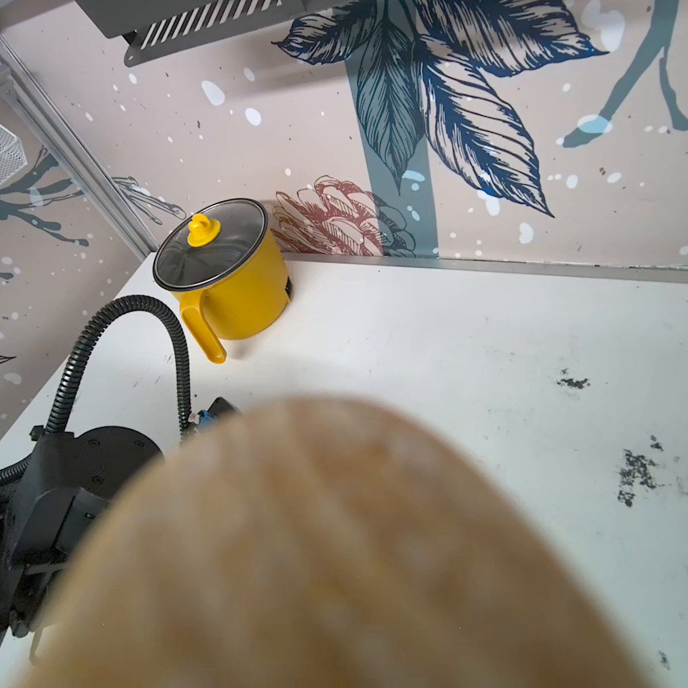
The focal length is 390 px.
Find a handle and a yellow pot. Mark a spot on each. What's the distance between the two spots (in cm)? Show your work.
Handle: pixel (199, 328), depth ~ 48.8 cm
Yellow pot: pixel (222, 268), depth ~ 48.6 cm
Offset across the image ~ 7.6 cm
Depth offset = 48.8 - 48.6 = 0.2 cm
Straight-line distance = sqrt(offset across the image**2 + depth offset**2) = sqrt(7.6**2 + 0.2**2) = 7.6 cm
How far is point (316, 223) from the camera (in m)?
0.631
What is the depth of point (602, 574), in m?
0.304
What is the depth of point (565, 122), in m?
0.396
